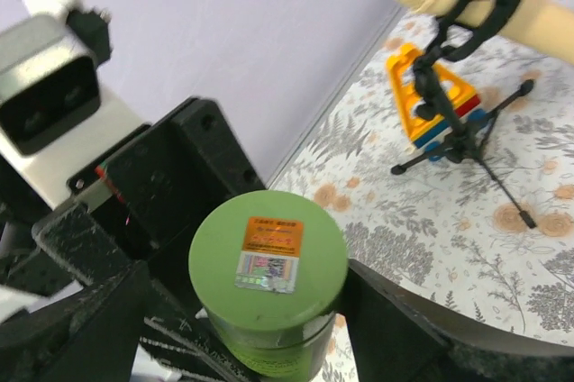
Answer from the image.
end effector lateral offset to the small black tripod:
right 258 millimetres
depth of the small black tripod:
464 millimetres
